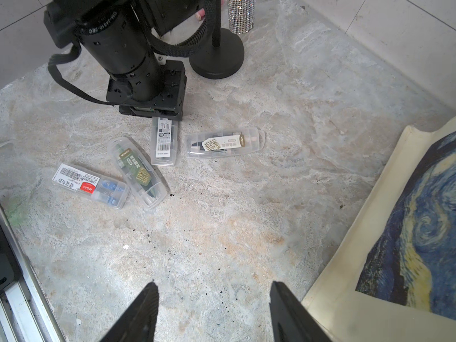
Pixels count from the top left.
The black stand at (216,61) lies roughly 0.40 meters from the fingertips.
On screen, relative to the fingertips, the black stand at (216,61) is higher.
